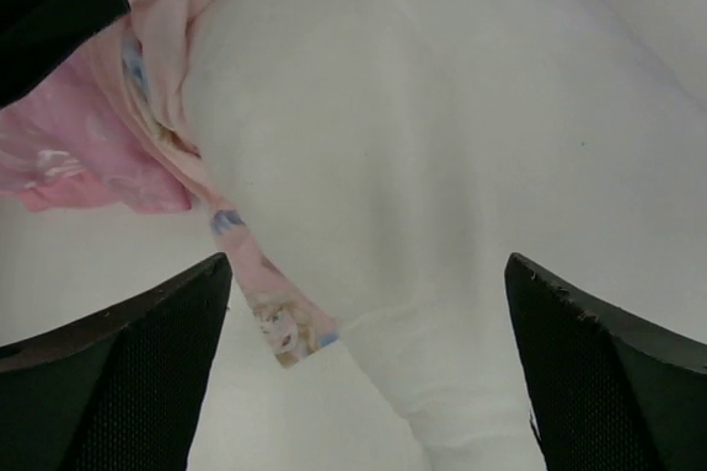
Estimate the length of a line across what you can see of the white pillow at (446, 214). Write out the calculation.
Physical span ≈ 23.5 cm
Endpoints: (325, 307), (655, 57)
Span in pixels = sqrt((655 - 325)^2 + (307 - 57)^2) = 414 px
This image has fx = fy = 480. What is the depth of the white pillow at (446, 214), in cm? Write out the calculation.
Distance from the camera = focal length * physical span / span in pixels = 480 * 23.5 / 414 = 27.2 cm
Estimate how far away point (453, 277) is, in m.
0.249
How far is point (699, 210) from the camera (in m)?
0.240
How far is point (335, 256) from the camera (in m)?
0.273
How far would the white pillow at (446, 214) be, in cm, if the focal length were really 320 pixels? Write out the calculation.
Distance from the camera = focal length * physical span / span in pixels = 320 * 23.5 / 414 = 18.2 cm
